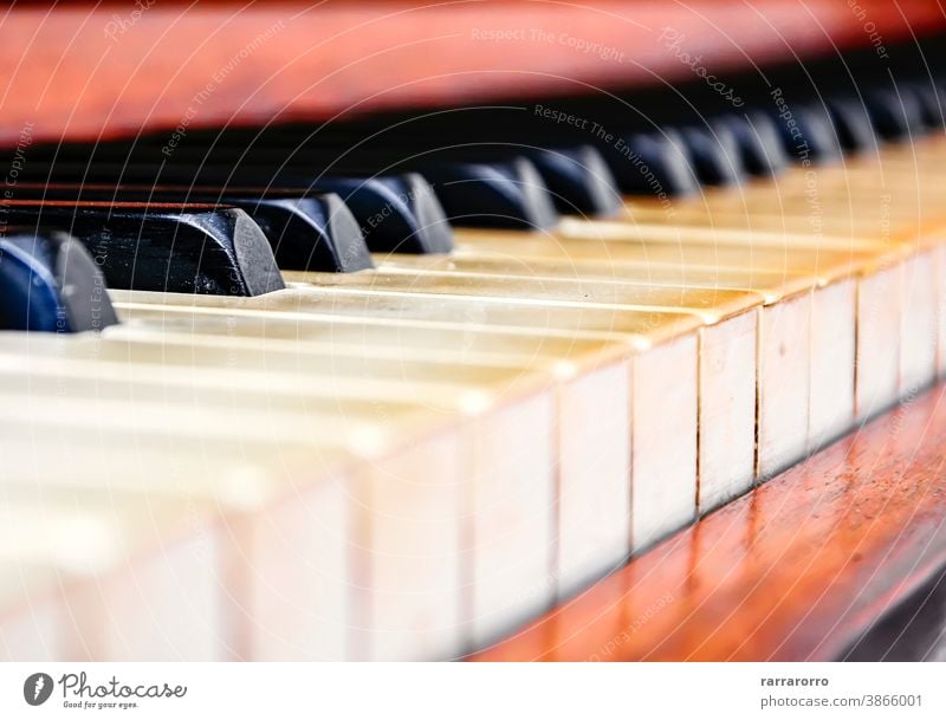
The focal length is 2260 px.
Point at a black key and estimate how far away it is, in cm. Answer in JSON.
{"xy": [364, 196], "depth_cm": 33.3}
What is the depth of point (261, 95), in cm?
41.1
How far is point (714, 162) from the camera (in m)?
0.411
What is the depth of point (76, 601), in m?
0.208
